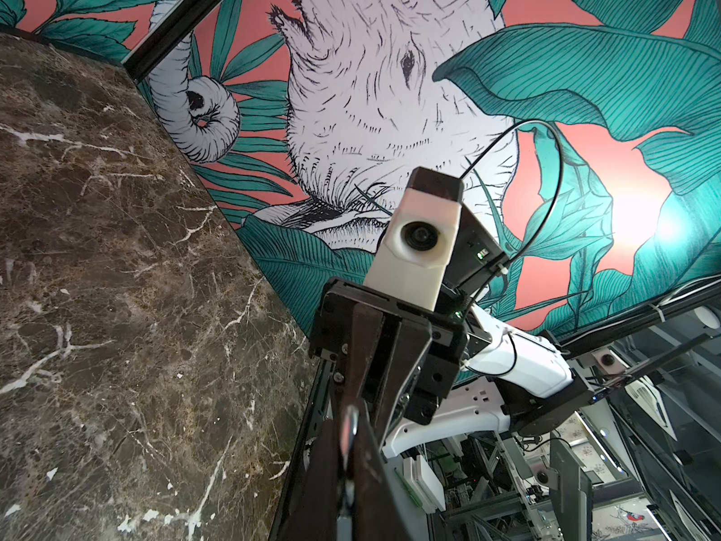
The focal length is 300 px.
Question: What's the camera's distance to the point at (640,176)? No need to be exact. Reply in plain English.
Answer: The depth is 63 cm.

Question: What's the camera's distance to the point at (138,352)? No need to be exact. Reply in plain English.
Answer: The depth is 35 cm.

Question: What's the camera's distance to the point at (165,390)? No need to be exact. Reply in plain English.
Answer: The depth is 36 cm.

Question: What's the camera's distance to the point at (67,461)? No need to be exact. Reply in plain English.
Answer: The depth is 26 cm.

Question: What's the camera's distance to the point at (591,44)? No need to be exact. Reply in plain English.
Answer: The depth is 56 cm.

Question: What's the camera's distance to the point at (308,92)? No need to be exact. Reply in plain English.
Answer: The depth is 62 cm.

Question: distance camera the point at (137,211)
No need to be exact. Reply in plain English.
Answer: That's 44 cm.

